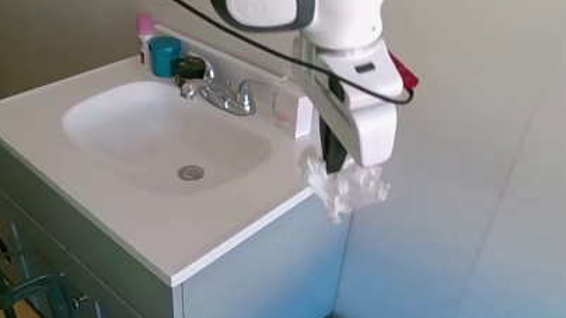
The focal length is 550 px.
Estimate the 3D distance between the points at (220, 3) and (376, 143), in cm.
22.3
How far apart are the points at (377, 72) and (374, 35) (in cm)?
3.8
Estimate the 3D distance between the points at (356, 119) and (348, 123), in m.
0.040
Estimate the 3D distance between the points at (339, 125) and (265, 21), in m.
0.159
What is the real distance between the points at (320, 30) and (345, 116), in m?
0.107
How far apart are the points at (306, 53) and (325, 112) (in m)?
0.091
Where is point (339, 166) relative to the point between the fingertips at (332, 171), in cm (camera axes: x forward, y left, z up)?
-1.8, -0.7, 0.7
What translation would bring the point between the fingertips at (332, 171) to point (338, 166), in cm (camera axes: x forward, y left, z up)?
-1.9, -0.5, 0.7
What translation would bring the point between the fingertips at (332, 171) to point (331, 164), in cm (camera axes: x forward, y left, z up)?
-2.8, 0.6, 0.9
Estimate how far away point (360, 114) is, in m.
0.583
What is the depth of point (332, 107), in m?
0.652
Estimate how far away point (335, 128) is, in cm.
66.0
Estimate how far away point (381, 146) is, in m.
0.607
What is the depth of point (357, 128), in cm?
58.7
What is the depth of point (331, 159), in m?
0.723
